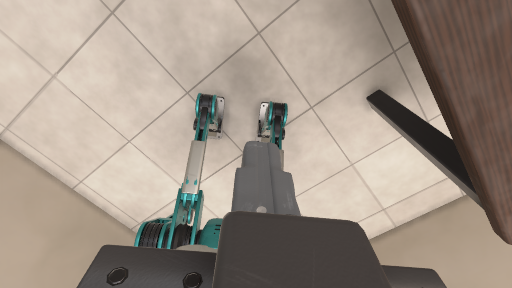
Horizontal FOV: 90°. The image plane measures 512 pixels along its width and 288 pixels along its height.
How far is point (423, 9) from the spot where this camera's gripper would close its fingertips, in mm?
321

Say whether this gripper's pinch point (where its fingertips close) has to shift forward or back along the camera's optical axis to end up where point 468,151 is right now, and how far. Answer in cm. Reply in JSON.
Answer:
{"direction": "forward", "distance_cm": 27.4}

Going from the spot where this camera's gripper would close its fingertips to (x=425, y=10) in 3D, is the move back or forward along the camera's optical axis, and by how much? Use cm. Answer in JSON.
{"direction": "forward", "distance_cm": 16.4}

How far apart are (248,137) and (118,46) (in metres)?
0.670

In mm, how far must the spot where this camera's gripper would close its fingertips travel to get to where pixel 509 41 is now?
411

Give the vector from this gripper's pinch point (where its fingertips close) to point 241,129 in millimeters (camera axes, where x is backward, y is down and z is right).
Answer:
(-1065, -80, -71)

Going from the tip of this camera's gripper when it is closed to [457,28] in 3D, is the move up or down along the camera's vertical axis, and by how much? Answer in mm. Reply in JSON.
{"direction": "up", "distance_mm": 161}

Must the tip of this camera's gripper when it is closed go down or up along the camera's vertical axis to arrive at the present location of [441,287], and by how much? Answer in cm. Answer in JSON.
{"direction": "down", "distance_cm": 2.9}

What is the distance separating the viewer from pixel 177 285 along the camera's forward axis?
6.1 cm

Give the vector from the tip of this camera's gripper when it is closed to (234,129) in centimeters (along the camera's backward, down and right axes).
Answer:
(-106.4, -8.0, -10.5)

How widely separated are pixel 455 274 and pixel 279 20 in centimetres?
141.3

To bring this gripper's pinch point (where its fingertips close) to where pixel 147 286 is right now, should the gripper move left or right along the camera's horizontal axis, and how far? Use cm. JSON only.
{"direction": "left", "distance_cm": 2.7}

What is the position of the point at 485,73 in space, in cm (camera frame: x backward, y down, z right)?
(-36.1, -10.0, 32.6)

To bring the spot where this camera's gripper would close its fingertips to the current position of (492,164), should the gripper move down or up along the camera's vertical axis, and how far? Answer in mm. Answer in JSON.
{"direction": "down", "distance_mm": 25}

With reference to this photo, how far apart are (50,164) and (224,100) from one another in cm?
98.2

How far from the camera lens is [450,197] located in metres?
1.444

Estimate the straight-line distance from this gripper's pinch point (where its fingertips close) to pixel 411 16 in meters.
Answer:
0.318

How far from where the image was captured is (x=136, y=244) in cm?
52.9

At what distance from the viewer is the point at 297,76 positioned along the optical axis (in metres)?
1.101

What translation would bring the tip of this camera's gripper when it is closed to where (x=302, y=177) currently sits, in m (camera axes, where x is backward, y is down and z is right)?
(-1.208, 0.169, 0.247)
